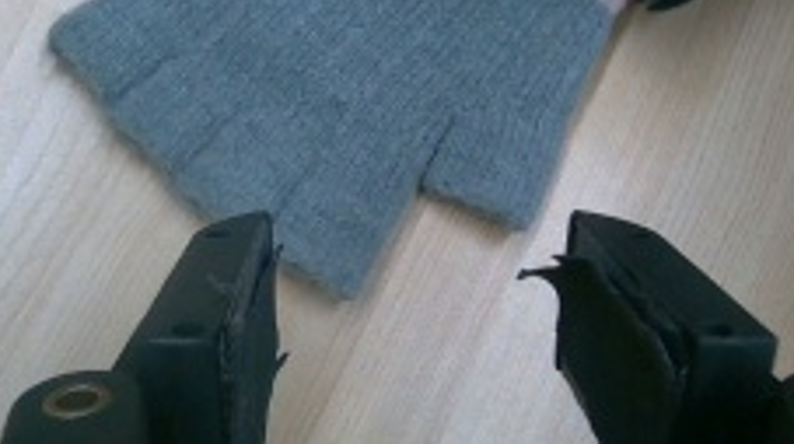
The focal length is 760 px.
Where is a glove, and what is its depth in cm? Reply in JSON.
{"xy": [337, 57], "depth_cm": 19.2}
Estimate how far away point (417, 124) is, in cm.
19.2
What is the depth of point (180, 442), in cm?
8.2
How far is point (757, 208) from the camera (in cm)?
20.7
